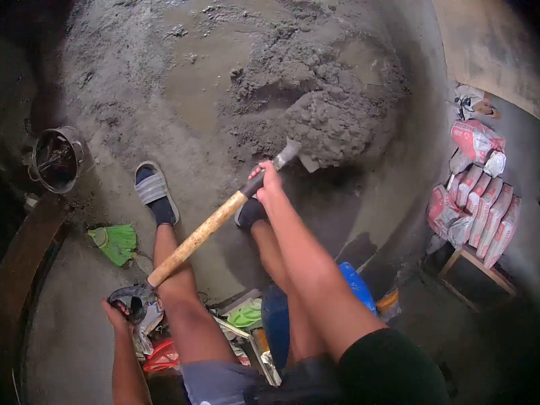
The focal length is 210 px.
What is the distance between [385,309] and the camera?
199.0cm

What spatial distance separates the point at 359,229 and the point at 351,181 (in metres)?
0.435

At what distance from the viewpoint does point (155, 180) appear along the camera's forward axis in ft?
2.121

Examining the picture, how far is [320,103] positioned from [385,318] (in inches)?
103.79

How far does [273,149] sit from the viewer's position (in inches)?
29.27

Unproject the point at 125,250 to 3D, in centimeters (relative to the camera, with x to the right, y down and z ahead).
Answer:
(-67.4, 22.6, 78.4)

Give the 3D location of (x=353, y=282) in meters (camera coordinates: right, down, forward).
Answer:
(0.519, 0.491, 1.146)

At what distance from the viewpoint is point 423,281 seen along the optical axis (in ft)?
6.150

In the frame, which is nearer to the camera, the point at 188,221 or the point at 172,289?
the point at 172,289

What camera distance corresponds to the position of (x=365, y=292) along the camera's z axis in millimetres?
1156

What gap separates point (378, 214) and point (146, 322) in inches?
59.86

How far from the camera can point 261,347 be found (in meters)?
1.523

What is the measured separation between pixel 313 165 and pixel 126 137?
636 millimetres

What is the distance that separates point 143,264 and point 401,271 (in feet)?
7.315

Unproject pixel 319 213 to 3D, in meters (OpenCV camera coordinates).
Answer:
(0.249, 0.055, 1.023)

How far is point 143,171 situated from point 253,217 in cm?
49.1

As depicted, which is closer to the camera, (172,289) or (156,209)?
(172,289)

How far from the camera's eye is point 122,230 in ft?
2.369

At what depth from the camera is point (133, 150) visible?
59.1 centimetres

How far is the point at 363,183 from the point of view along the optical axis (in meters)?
0.962
